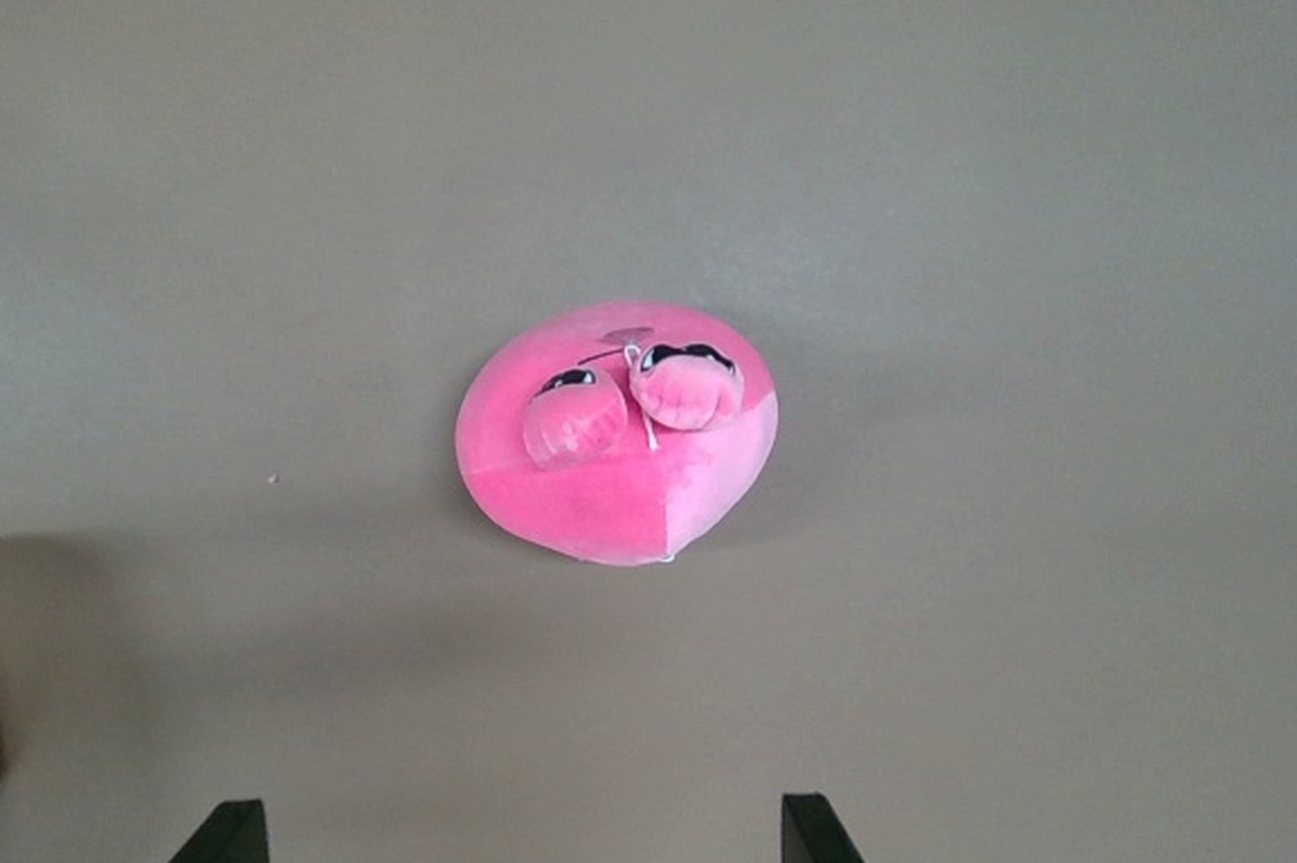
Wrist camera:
The toy has a width of 16.3cm.
The estimated depth of the toy from the camera is 40.2cm.
